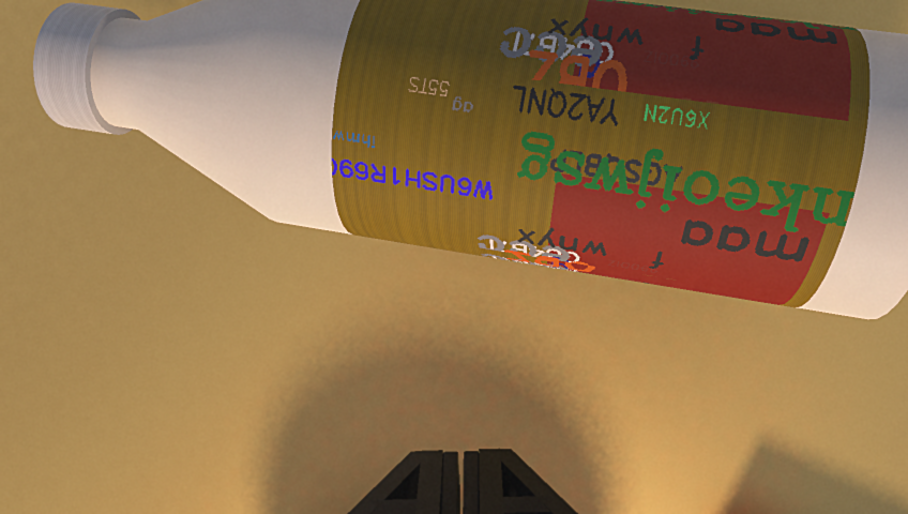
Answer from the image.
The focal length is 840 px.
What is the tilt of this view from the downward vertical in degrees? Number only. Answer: 13
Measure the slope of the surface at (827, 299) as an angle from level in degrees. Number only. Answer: 57
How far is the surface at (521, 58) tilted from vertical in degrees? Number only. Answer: 65
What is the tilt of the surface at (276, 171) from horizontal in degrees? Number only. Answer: 32
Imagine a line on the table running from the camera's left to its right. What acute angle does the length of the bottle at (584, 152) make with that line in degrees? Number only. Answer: 8
